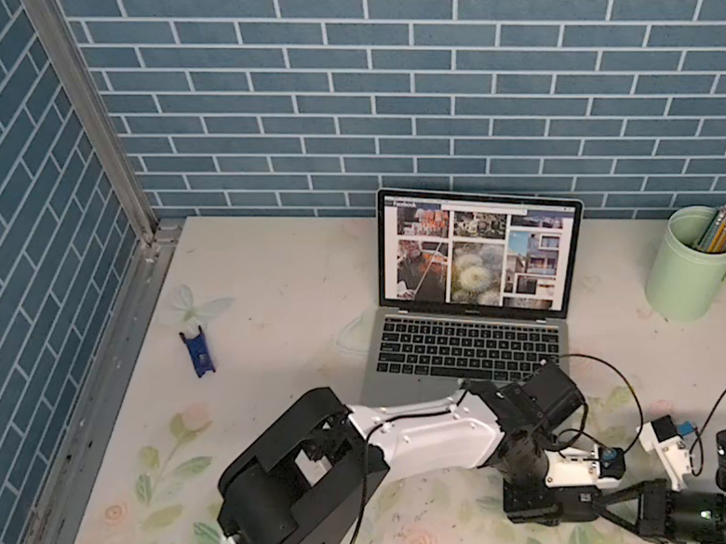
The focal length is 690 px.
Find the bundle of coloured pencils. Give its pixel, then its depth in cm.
(721, 232), 100.5 cm
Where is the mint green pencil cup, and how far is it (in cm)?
(685, 283), 105.5 cm
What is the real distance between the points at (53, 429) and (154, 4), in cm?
61.8
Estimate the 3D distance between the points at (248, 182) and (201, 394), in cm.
38.7
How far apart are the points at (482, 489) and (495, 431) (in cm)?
30.1
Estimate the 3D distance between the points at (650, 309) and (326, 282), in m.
0.536
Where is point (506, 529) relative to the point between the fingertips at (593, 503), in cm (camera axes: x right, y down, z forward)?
-10.5, 4.4, 3.3
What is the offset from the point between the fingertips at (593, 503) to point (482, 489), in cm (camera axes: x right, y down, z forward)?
-13.4, 0.4, 7.1
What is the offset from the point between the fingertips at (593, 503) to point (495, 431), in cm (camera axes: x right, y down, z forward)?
-13.5, -13.3, -19.8
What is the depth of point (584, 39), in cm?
98.8
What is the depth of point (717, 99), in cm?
107.4
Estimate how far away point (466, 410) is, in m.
0.657
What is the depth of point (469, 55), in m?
1.012
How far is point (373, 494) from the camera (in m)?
0.515
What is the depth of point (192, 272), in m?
1.169
